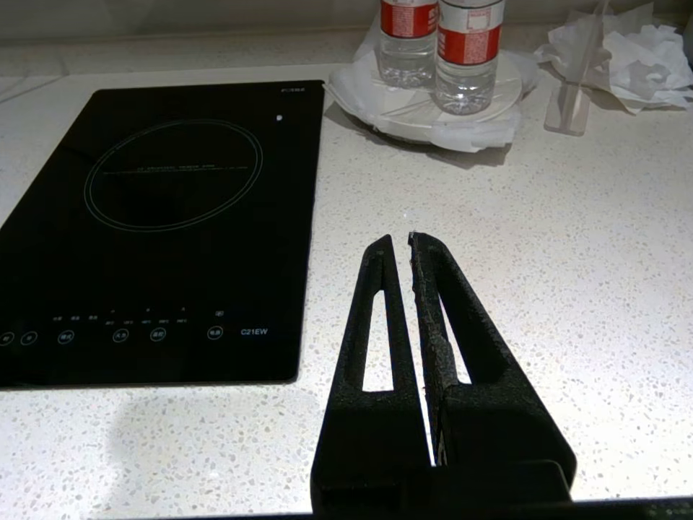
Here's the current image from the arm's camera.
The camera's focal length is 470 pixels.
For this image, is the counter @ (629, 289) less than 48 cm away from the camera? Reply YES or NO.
YES
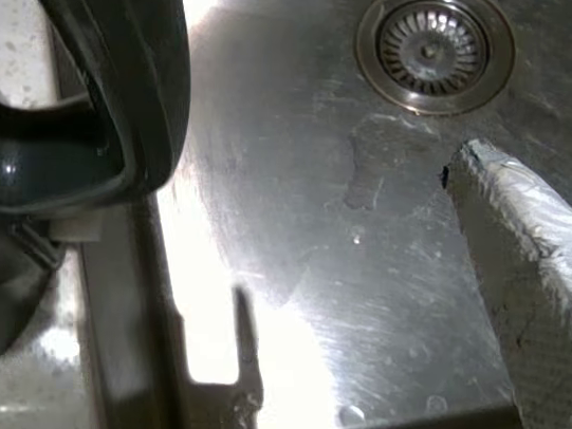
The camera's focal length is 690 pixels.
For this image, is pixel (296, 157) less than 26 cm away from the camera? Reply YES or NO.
NO
